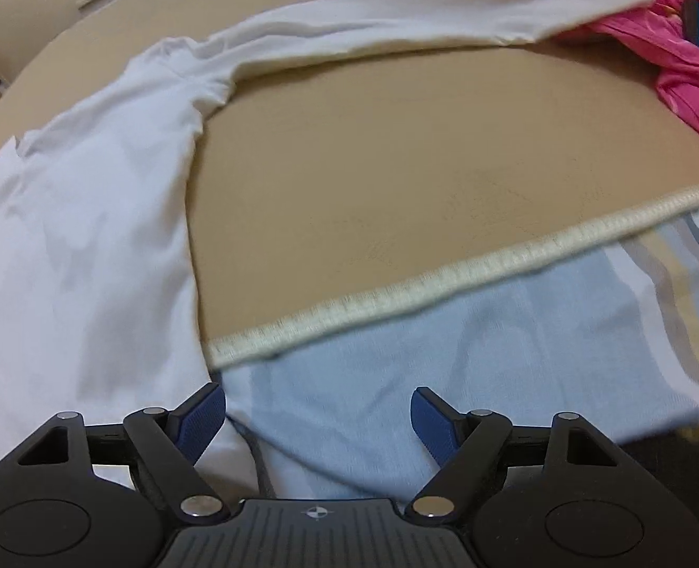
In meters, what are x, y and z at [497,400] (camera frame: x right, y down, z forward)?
(0.068, 0.052, 0.164)

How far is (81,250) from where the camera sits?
25.7 cm

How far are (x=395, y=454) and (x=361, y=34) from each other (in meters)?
0.351

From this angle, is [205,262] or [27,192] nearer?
[205,262]

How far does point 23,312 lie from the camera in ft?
0.791

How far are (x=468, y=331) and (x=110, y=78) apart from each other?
24.20 inches

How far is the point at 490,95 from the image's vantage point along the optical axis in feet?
0.885

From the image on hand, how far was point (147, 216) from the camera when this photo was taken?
253 mm

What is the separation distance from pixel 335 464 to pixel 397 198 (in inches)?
5.95

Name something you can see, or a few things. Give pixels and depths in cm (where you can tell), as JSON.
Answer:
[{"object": "pale blue striped sheet", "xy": [428, 378]}, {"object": "white shirt", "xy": [59, 262], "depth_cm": 25.7}]

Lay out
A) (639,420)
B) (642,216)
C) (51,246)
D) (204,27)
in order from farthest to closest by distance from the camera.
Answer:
1. (204,27)
2. (51,246)
3. (642,216)
4. (639,420)

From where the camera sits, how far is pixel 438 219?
0.217 meters

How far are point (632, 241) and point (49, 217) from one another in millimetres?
467

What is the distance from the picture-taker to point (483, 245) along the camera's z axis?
204mm

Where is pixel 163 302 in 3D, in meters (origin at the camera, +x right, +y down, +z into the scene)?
(-0.110, 0.010, 0.215)

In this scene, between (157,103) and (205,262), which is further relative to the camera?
(157,103)

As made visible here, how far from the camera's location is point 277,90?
31.5cm

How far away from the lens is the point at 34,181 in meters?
0.332
